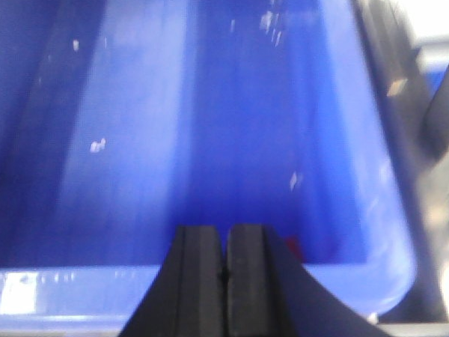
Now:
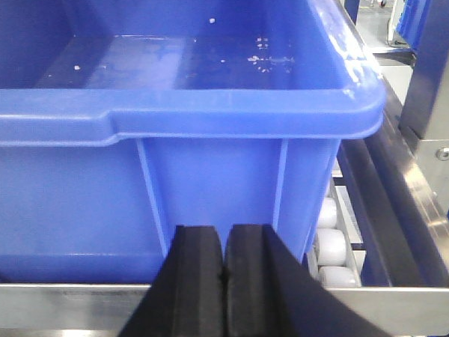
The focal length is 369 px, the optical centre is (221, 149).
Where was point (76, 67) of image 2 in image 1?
[75, 43]
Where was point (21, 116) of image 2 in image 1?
[65, 317]
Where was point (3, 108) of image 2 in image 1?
[46, 305]
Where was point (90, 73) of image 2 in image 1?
[91, 51]
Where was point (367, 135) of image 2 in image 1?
[396, 303]
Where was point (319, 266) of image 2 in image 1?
hidden
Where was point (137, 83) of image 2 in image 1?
[143, 63]
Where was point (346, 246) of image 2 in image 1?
hidden
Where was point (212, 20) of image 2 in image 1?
out of view
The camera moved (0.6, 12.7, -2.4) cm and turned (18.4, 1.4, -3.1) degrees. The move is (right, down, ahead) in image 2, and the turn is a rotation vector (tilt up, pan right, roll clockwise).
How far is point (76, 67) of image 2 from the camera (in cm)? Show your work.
In image 1: (75, 43)
Lens distortion: small
Without the rotation = (75, 43) rotated by (-18.4, -1.4, 3.1) degrees = (73, 156)
Shift in y = 156 − 67 = 89 px
Pixels from centre = 156 − 149 = 7 px
Depth = (focal length × move down − pixels from centre × move ahead) ÷ shift = (369 × 12.7 − 7 × (-2.4)) ÷ 89 = (4686.3 − (-16.8)) ÷ 89 = 4703.1 ÷ 89 = 52.8 cm
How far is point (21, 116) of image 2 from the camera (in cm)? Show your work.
In image 1: (65, 317)
Lens distortion: small
Without the rotation = (65, 317) rotated by (-18.4, -1.4, 3.1) degrees = (0, 483)
Shift in y = 483 − 116 = 367 px
Pixels from centre = 483 − 149 = 334 px
Depth = (focal length × move down − pixels from centre × move ahead) ÷ shift = (369 × 12.7 − 334 × (-2.4)) ÷ 367 = (4686.3 − (-801.6)) ÷ 367 = 5487.9 ÷ 367 = 15.0 cm
